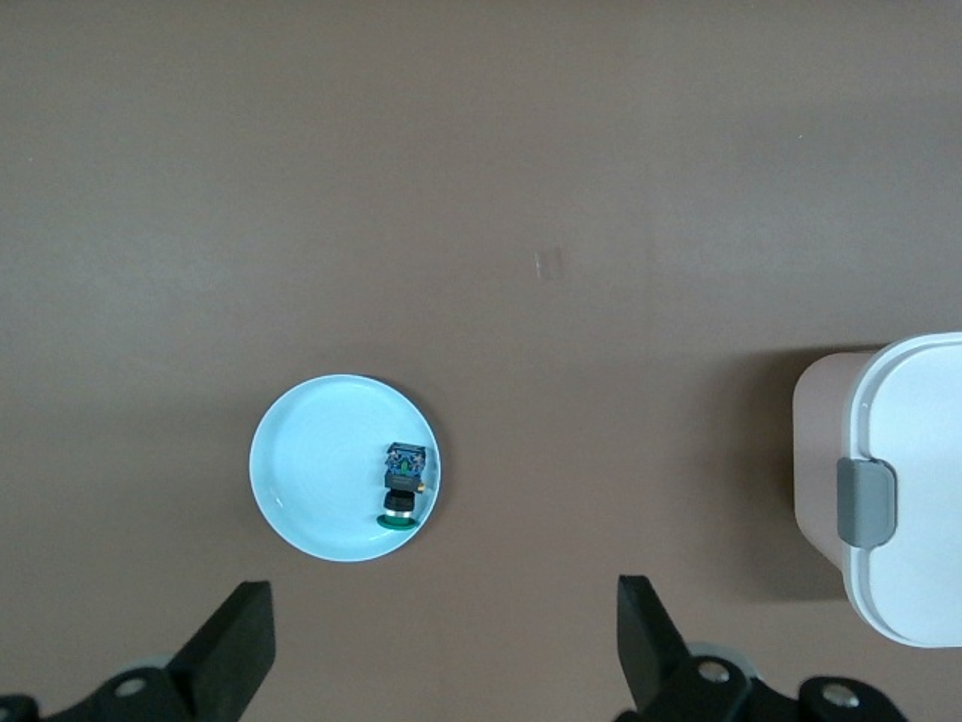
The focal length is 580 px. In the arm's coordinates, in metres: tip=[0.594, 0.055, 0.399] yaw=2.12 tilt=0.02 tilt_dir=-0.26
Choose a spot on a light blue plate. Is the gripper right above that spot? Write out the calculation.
Light blue plate: pixel (325, 435)
Where the gripper would land: (482, 388)
Gap right in the image ≈ -0.155 m
Gap up in the image ≈ -0.045 m
Image right, in the arm's axes = (cos(yaw), sin(yaw)) = (cos(2.12), sin(2.12)) = (-0.522, 0.853)
Image up, in the arm's axes = (-sin(yaw), cos(yaw)) = (-0.853, -0.522)
Move = gap right · image right + gap up · image up = -0.155 · (-0.522, 0.853) + (-0.045) · (-0.853, -0.522) = (0.119, -0.109) m
New position = tip + move = (0.594, 0.055) + (0.119, -0.109) = (0.713, -0.054) m
Length of the move = √(0.119² + (-0.109)²) = 0.161 m
Lined up (within 0.02 m)? 0.161 ≥ 0.02, so no
